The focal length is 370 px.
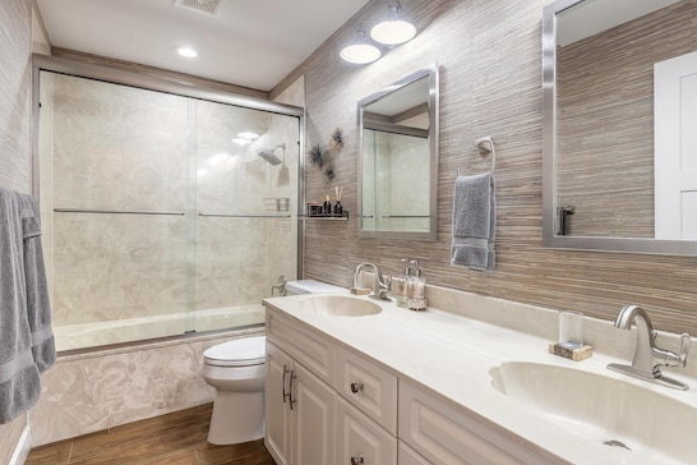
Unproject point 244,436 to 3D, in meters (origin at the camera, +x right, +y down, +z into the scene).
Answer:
(-0.57, 1.12, 2.08)

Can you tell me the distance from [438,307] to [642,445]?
2.82 feet

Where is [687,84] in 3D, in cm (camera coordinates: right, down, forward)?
(87, -38, 90)

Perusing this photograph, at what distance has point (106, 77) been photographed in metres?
2.34

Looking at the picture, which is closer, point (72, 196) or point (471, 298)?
point (471, 298)

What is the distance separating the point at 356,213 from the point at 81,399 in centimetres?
193

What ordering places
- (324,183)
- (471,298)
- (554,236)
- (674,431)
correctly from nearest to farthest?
(674,431) → (554,236) → (471,298) → (324,183)

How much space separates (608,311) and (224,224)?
274cm

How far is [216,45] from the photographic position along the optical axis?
8.60 feet

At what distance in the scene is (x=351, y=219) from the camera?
2.31 m

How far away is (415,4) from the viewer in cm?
176

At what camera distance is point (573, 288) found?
1135 mm

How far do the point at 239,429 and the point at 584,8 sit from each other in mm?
2429

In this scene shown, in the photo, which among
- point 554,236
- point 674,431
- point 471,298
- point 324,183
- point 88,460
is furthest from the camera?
point 324,183

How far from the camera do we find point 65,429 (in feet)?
7.12

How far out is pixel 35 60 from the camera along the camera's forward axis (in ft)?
6.91

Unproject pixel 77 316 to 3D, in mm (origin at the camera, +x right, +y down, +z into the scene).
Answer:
(-2018, 621, 2846)

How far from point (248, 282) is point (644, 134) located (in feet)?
9.50

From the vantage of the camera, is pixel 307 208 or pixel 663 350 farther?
pixel 307 208

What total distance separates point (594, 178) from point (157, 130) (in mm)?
3004

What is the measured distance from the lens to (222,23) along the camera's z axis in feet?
7.65

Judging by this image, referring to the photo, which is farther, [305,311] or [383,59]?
[383,59]

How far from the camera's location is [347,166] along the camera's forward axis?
236 centimetres
